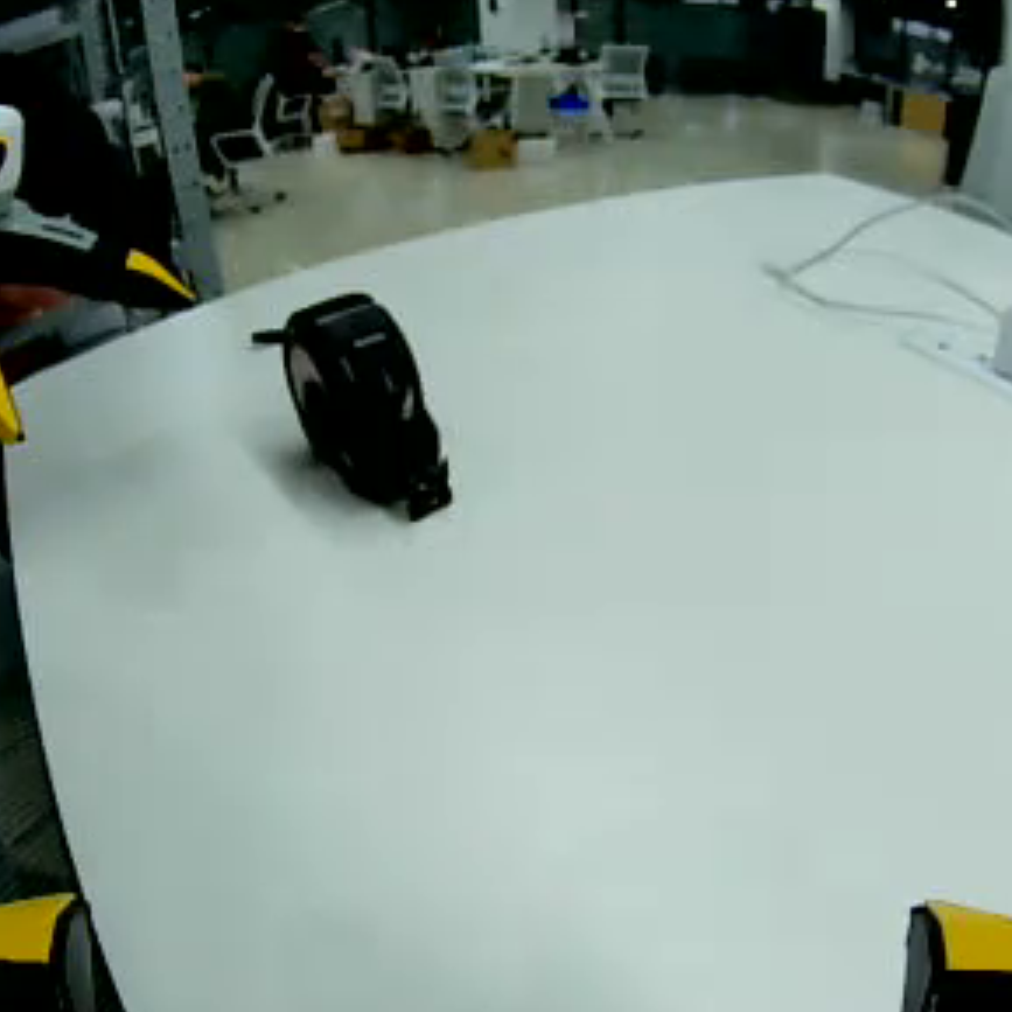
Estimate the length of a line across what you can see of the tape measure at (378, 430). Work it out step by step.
True span ≈ 10.9 cm
Endpoints: (311, 307), (425, 516)
Span in pixels = √((425 - 311)² + (516 - 307)²) = 238 px
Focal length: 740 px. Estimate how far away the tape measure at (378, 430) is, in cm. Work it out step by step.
Distance from the camera = focal length · true span / span in pixels = 740 · 10.9 / 238 = 33.9 cm
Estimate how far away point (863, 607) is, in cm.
27.2
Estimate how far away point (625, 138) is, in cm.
390.5
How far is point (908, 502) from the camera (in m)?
0.325
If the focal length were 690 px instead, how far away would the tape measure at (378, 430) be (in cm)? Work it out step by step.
Distance from the camera = focal length · true span / span in pixels = 690 · 10.9 / 238 = 31.6 cm
